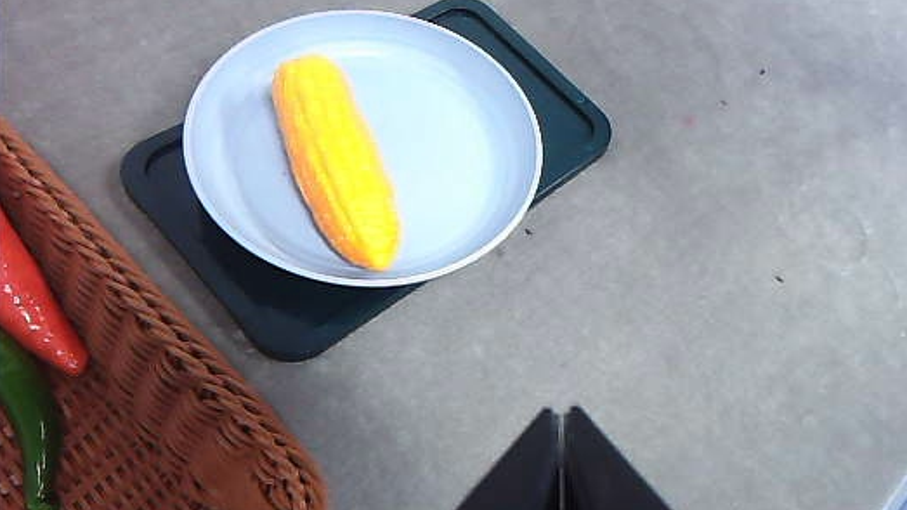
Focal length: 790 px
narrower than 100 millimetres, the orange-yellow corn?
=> yes
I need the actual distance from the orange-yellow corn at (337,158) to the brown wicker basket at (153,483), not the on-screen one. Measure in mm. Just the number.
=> 187
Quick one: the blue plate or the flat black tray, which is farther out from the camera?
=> blue plate
